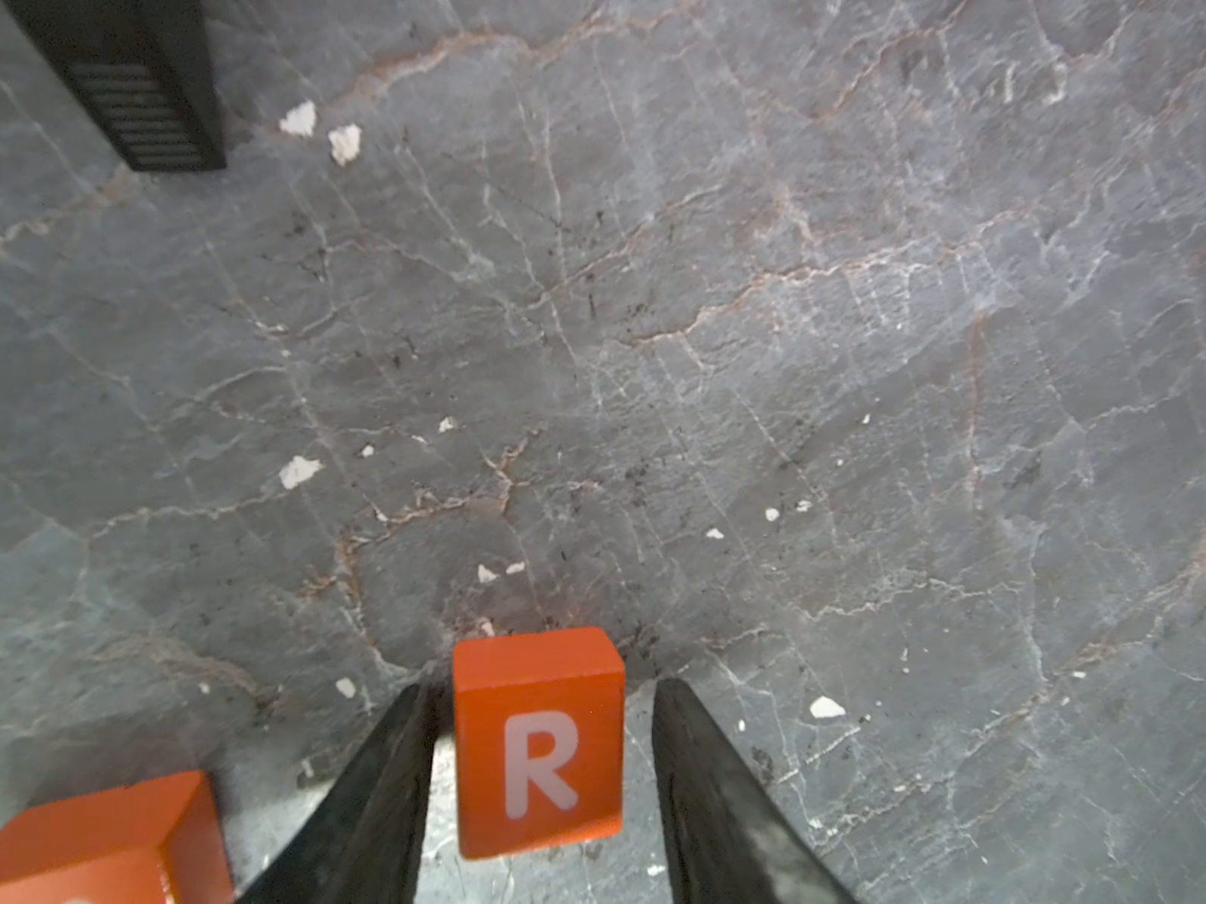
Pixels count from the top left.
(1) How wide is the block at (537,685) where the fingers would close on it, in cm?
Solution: 2.8 cm
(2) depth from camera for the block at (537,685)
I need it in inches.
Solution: 3.3 in
